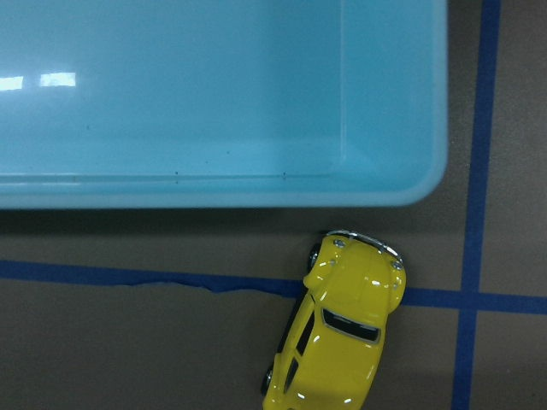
the point at (350, 35) distance from lens:
19 cm
point-to-point distance the point at (244, 142)–the point at (302, 136):
3 cm
Euclidean distance the point at (284, 249) to the point at (77, 123):
12 cm
lens-to-point at (244, 142) distance:
20 cm
dist the point at (341, 377) to the point at (350, 35):
16 cm
the point at (77, 123) camera depth:
20 cm
less depth (the point at (341, 377) vs the point at (474, 25)):
the point at (341, 377)
